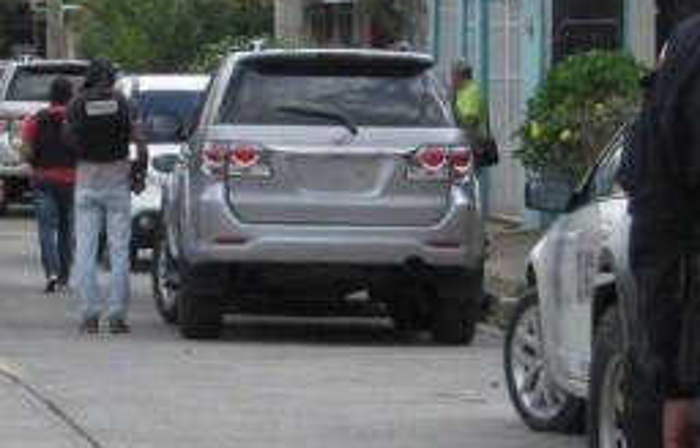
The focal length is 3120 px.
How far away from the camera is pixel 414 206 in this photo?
61.0ft

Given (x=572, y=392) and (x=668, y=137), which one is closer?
(x=668, y=137)

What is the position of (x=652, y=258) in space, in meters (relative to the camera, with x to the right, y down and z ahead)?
(0.54, 0.06, 5.62)

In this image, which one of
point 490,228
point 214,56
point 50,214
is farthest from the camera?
point 214,56

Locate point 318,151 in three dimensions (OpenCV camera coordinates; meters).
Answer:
(-0.19, -0.43, 18.48)

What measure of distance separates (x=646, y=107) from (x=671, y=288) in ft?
1.23

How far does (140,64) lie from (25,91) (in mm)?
9896

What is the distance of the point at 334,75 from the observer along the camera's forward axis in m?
18.7

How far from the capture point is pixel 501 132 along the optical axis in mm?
33502

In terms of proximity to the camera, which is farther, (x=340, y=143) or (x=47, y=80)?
(x=47, y=80)

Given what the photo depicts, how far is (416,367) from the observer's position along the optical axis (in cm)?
1775

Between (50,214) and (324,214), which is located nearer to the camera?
(324,214)

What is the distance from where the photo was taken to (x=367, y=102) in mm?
18682

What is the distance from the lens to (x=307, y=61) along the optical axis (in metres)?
18.5

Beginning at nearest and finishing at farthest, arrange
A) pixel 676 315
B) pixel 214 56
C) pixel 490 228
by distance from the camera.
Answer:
pixel 676 315 → pixel 490 228 → pixel 214 56

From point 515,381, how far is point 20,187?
2278cm

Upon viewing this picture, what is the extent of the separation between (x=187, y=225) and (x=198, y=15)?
87.7ft

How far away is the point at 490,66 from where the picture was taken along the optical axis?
1322 inches

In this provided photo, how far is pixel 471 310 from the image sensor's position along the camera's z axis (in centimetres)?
1923

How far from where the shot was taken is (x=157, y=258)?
21131mm

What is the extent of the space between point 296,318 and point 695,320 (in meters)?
16.0

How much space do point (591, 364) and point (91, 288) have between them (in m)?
8.58

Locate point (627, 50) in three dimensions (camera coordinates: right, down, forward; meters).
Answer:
(2.43, -1.52, 27.63)
